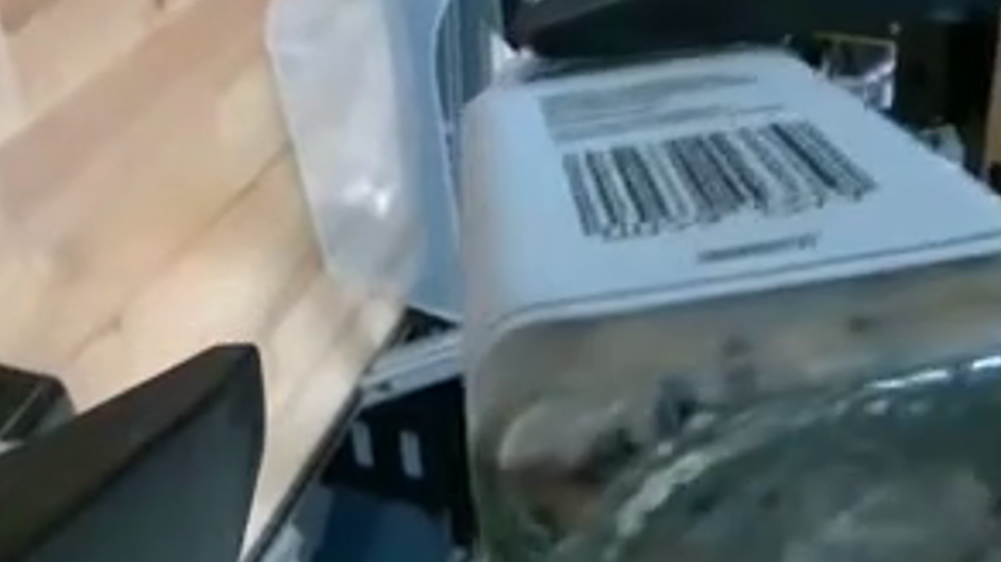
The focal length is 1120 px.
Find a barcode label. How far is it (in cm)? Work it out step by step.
Position in the image: (766, 169)
Edges: (575, 199), (850, 159)
Size in the image = sqrt((850 - 575)^2 + (199 - 159)^2) = 278 px
Physical size ≈ 2.4 cm
Depth = focal length * physical size / size in the image = 1120 * 2.4 / 278 = 9.7 cm
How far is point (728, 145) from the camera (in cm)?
10.3
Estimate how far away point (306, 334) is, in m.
0.564
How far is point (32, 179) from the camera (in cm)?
35.3
